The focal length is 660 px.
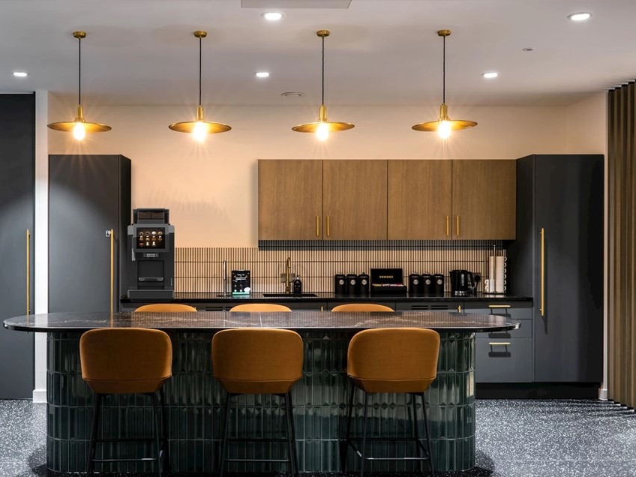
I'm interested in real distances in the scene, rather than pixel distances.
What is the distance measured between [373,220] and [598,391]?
101 inches

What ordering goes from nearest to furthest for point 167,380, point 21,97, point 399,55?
point 167,380, point 399,55, point 21,97

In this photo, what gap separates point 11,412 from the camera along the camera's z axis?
17.5 ft

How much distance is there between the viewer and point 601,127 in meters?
6.09

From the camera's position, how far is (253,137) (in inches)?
260

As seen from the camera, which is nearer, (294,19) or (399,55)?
(294,19)

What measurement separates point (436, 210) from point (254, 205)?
5.92 feet

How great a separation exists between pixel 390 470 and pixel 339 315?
3.29ft

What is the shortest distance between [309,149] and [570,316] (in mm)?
2924

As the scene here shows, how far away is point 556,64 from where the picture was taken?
5.17m

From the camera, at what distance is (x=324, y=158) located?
671 centimetres

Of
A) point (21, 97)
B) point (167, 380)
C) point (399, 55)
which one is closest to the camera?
point (167, 380)

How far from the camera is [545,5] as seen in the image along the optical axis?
12.7 feet

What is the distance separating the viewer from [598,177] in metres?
6.00

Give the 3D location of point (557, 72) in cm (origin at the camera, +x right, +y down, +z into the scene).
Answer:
(194, -135, 540)

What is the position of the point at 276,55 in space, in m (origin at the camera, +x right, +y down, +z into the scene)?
(-0.31, -1.36, 4.87)

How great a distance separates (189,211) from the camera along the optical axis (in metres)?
6.59

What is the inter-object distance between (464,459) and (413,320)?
0.88 meters

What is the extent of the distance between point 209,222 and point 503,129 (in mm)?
3143

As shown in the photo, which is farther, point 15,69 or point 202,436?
point 15,69

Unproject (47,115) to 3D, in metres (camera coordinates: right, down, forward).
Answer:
(-2.44, -1.11, 5.84)

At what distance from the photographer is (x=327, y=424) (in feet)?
12.9
